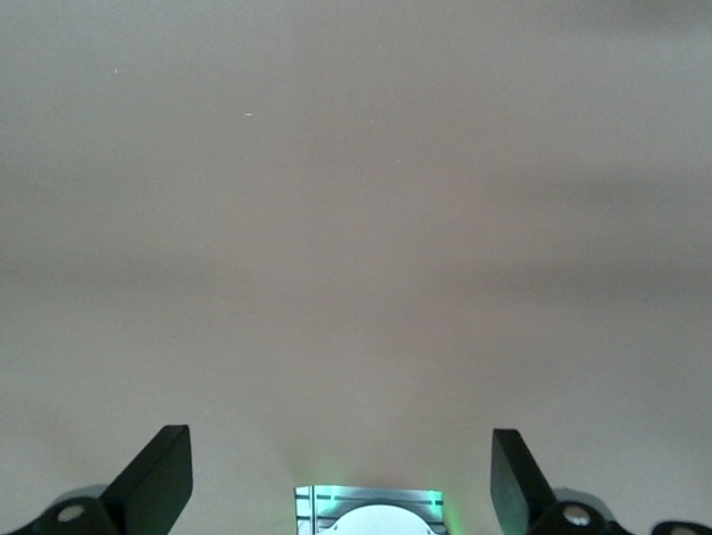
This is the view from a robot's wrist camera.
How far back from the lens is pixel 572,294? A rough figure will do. 55 cm
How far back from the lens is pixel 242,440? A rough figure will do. 67 cm
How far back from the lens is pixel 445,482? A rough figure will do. 67 cm
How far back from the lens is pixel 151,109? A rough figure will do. 51 cm
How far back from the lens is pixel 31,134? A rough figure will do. 53 cm
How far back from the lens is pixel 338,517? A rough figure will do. 70 cm
